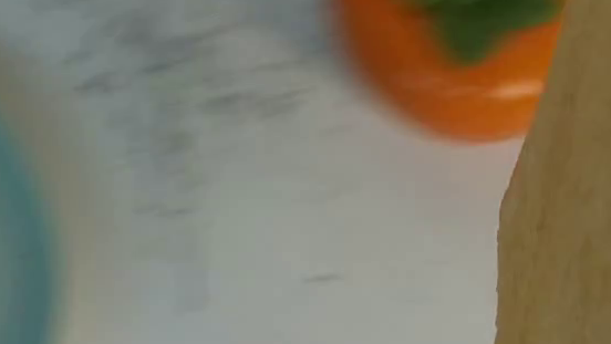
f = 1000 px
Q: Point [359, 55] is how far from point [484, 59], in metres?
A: About 0.038 m, straight-line.
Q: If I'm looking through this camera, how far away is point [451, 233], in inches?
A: Maybe 13.9 in.
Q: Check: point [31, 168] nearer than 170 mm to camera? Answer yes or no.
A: No.
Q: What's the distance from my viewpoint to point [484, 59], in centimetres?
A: Depth: 30.9 cm.
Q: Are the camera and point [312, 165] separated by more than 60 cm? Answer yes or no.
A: No.
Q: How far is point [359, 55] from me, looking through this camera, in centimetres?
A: Around 31.3 cm.
